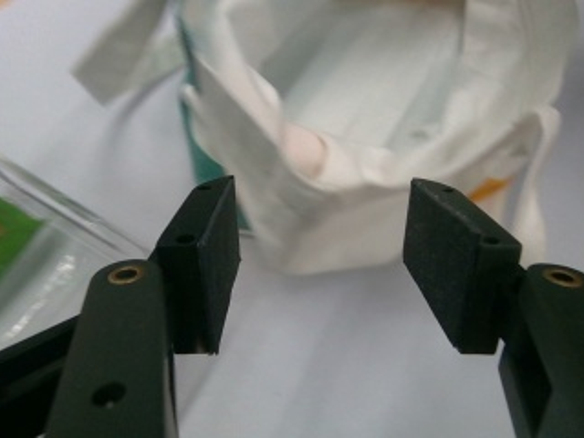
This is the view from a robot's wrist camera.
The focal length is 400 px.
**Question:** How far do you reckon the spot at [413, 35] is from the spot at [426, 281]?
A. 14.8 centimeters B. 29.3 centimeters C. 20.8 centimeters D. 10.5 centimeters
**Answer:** B. 29.3 centimeters

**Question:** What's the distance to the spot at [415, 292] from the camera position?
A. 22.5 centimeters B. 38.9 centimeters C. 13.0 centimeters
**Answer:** A. 22.5 centimeters

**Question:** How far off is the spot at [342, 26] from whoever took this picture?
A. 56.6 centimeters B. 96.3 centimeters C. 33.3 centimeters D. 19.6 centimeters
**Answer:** C. 33.3 centimeters

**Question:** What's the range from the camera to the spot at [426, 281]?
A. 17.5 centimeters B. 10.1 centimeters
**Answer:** B. 10.1 centimeters

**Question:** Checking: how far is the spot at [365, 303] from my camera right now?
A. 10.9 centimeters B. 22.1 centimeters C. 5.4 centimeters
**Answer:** B. 22.1 centimeters

